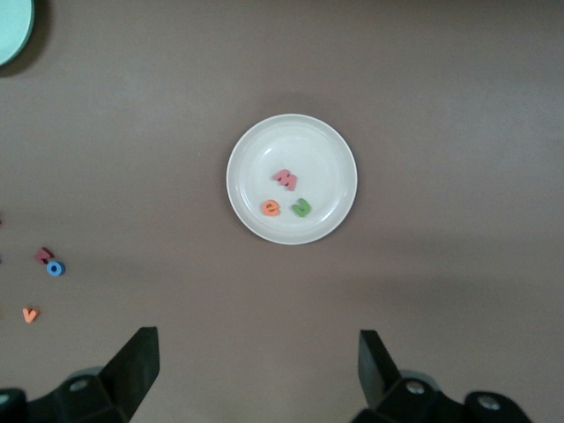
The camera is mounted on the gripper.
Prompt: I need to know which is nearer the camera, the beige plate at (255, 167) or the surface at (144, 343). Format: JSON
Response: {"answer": "surface at (144, 343)"}

